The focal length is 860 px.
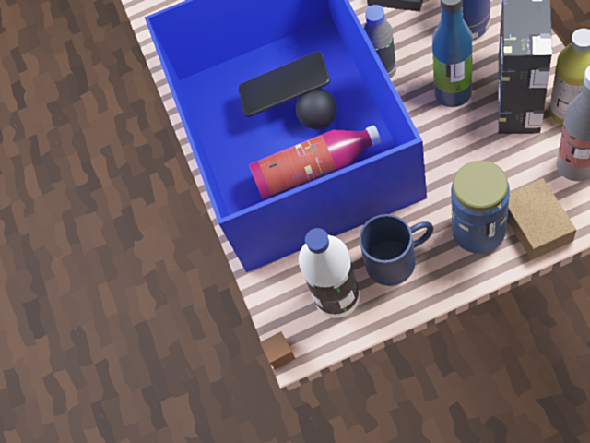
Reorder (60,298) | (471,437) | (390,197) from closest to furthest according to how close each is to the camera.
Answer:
1. (390,197)
2. (471,437)
3. (60,298)

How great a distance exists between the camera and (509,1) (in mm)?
1211

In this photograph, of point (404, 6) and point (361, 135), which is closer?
point (361, 135)

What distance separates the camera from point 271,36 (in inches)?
58.64

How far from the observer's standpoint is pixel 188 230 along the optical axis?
225.5 centimetres

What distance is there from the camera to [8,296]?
2260 mm

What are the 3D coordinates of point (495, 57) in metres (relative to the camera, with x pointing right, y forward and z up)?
(0.329, 1.413, 0.269)

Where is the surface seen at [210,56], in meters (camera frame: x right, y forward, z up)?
(-0.145, 1.479, 0.283)

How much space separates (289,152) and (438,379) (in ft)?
2.830

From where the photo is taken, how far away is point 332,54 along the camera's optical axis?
1.469 meters

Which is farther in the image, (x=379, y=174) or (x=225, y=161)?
(x=225, y=161)

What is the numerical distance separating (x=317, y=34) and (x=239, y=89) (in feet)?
0.625

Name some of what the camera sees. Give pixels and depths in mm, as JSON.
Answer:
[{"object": "box", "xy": [524, 65], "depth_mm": 1186}, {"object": "bottle", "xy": [311, 161], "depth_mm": 1314}, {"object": "cube", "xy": [277, 350], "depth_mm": 1217}]

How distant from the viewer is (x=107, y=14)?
2.642 meters

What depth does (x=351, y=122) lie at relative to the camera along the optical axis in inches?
55.20

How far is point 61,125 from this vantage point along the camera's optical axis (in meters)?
2.482

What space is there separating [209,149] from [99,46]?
131.2cm

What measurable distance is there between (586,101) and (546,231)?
0.194m
